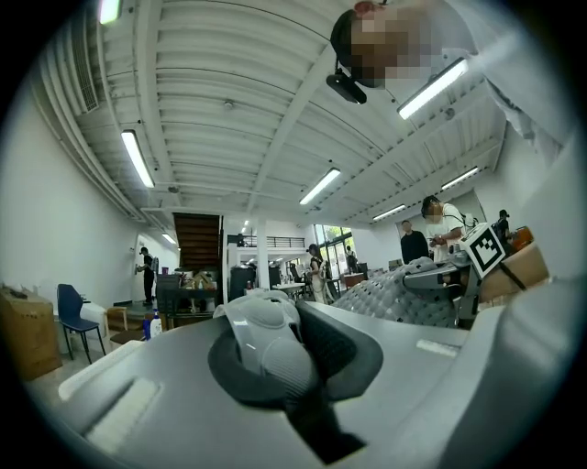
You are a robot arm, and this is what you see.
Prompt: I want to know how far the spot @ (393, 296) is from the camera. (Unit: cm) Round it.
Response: 21

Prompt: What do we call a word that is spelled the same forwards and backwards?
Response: A word that reads the same both ways is called a palindrome.

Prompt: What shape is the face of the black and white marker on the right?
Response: Roughly square

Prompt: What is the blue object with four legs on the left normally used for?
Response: It is a chair, used for sitting on.

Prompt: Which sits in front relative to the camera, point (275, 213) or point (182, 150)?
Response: point (182, 150)

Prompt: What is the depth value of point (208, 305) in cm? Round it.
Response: 248

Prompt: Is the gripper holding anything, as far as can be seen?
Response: Nothing that can be clearly seen

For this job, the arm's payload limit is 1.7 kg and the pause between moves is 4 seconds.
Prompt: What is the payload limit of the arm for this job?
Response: 1.7 kg

